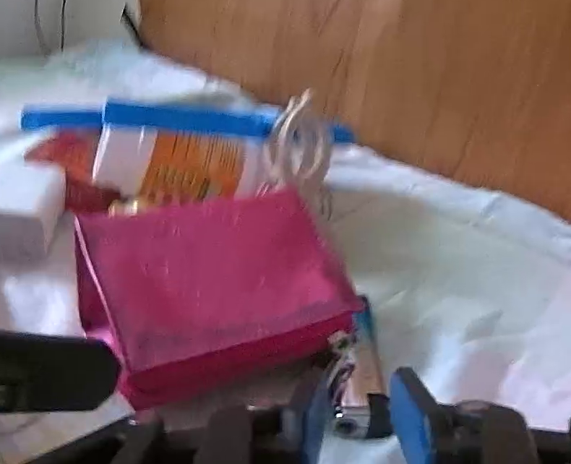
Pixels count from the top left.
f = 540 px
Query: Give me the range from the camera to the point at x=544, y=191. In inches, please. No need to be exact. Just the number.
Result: 16
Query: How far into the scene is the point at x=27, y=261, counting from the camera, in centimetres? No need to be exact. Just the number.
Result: 24
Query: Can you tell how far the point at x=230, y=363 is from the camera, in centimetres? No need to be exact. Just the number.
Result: 17
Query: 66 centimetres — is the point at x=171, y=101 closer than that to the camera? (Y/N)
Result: Y
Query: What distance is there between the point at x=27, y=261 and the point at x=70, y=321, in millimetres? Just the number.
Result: 50
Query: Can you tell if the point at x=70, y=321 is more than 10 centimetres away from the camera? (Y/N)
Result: Y
